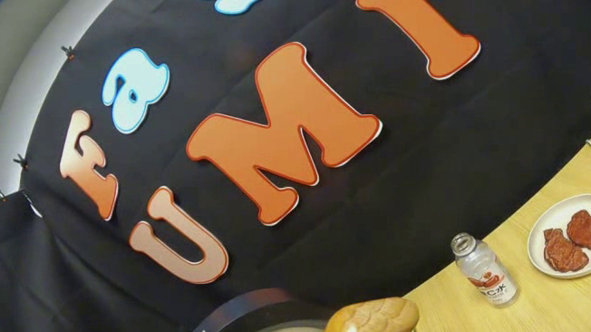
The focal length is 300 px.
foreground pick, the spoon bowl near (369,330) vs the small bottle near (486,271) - the spoon bowl
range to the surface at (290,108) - 0.60 m
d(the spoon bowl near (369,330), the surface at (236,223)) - 0.64 m
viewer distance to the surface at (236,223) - 0.70 m
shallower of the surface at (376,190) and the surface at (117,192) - the surface at (376,190)
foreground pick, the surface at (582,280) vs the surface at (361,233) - the surface at (582,280)
